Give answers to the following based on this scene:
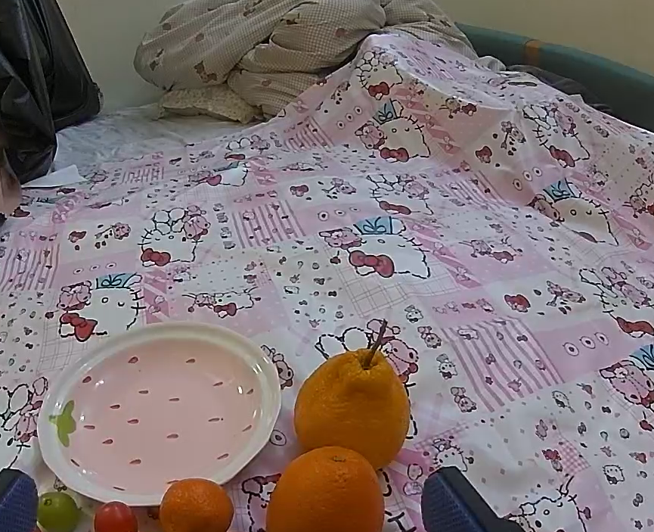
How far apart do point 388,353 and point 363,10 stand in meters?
0.864

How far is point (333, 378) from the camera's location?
29.6 cm

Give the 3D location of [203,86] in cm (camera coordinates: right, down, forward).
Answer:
(-30.8, -49.1, 116.1)

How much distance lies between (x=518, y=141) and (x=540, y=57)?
62.5 cm

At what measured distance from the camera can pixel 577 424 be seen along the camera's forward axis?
0.327m

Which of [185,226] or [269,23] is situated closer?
[185,226]

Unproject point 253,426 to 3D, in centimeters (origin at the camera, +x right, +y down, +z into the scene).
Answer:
(-5.4, 12.2, 33.7)

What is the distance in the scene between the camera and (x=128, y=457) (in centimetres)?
31.6

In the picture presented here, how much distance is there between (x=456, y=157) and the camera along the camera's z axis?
767 millimetres

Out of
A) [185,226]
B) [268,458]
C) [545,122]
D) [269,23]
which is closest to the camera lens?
[268,458]

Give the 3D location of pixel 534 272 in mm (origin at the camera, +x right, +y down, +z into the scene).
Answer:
(246, 0, 512)

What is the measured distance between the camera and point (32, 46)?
763 millimetres

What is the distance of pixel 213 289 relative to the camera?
50.9cm

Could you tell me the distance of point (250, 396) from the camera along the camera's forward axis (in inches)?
14.52

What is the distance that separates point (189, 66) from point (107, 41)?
24.49 inches

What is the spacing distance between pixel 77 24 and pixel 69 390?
158.4 cm

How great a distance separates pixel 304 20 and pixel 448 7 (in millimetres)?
963

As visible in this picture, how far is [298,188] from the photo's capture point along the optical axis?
698 millimetres

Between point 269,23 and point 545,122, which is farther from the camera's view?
point 269,23

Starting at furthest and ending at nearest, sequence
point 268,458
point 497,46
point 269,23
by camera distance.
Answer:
point 497,46 → point 269,23 → point 268,458

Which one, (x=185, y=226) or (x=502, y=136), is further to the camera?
(x=502, y=136)

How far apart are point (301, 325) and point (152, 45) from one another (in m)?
1.087

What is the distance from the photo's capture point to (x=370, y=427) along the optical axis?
0.283 m
